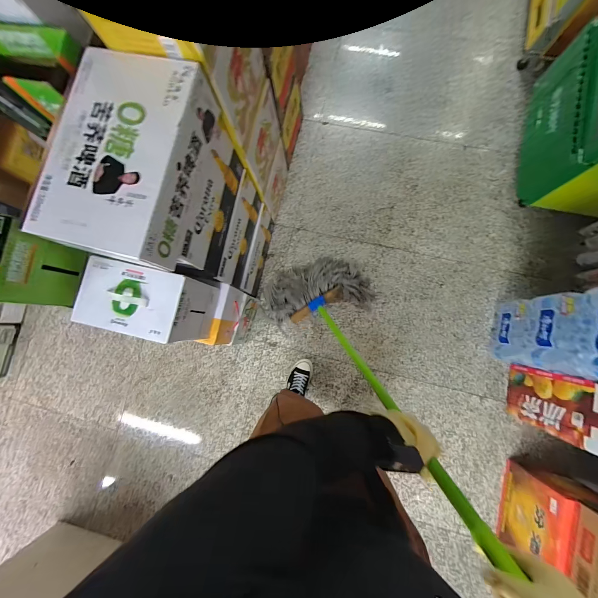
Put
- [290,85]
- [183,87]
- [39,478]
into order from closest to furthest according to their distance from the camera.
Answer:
[183,87] → [290,85] → [39,478]

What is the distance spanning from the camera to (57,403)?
134.5 cm

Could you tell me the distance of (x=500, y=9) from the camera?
1.441 m

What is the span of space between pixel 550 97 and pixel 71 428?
2.558 metres

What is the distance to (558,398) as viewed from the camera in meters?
0.984

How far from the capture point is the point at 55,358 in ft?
4.523

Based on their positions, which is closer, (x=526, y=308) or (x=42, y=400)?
(x=526, y=308)

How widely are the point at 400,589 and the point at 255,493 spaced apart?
16.7 cm

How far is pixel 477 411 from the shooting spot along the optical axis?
1.252 metres

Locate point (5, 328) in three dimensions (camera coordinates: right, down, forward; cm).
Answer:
(-138.8, 13.8, 132.0)

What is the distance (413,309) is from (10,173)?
1997 millimetres

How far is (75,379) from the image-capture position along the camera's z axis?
1.358 m

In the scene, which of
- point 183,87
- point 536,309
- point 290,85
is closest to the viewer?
point 183,87

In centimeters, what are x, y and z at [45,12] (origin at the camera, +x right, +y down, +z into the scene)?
(-52.5, -59.5, 58.0)

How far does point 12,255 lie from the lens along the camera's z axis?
0.572 m

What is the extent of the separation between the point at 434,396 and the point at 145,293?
122.8 cm

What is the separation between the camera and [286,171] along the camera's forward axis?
4.489 feet

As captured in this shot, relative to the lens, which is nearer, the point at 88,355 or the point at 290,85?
the point at 290,85

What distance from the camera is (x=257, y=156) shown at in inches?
37.84

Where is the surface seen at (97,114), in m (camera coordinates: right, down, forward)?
(-0.411, -0.376, 0.569)

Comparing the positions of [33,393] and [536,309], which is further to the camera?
[33,393]

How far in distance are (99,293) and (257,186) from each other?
640mm

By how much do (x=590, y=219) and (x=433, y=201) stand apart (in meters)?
0.656
